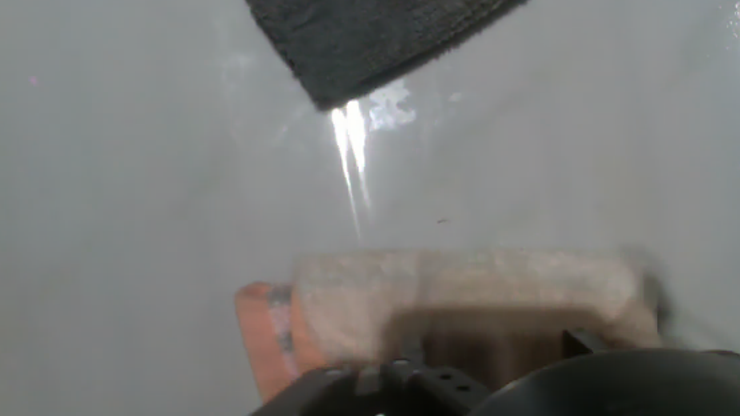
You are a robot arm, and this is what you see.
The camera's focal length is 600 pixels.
> What's the camera depth reading for point x=291, y=346?
[1] 44.4 centimeters [2] 25.4 centimeters
2
> how far away is point x=312, y=54 from the camera in this shot
[1] 14.0 centimeters [2] 93.7 centimeters [3] 26.4 centimeters [4] 49.7 centimeters
3
> In this picture, how far from the camera is point x=156, y=386?
[1] 15.1 centimeters [2] 7.7 centimeters [3] 29.9 centimeters
3
> Range to point x=544, y=12?
[1] 102.5 centimeters [2] 189.7 centimeters [3] 55.4 centimeters [4] 30.0 centimeters
4
> From the camera, how far is point x=35, y=402?
[1] 29.9 centimeters [2] 15.2 centimeters
1
> In this picture, how far from the camera is point x=674, y=239?
[1] 42.5 centimeters [2] 29.9 centimeters
2
